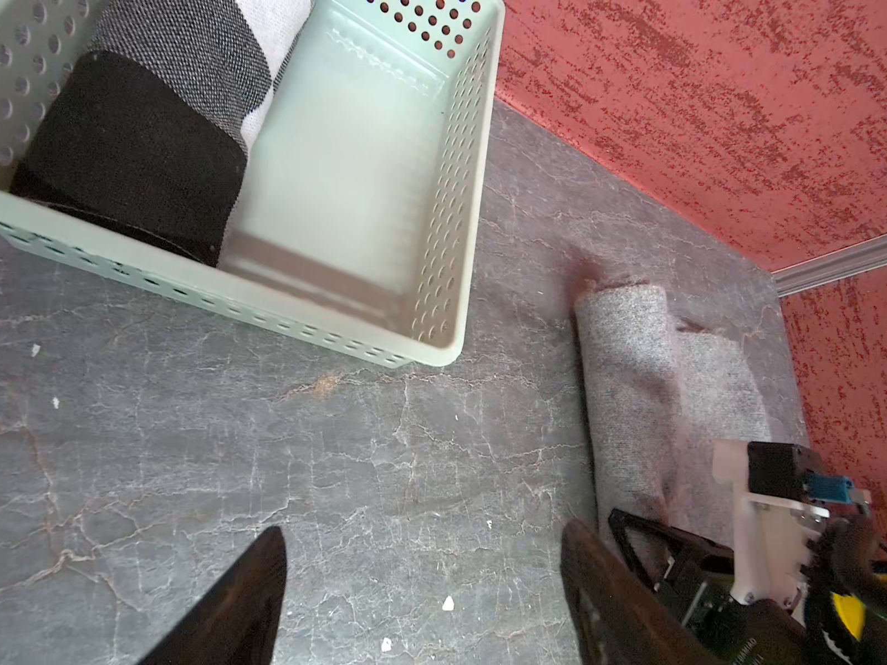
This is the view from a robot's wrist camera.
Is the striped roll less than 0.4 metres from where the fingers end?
yep
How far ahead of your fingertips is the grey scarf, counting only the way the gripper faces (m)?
~0.219 metres
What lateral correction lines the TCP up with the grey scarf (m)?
right 0.186 metres
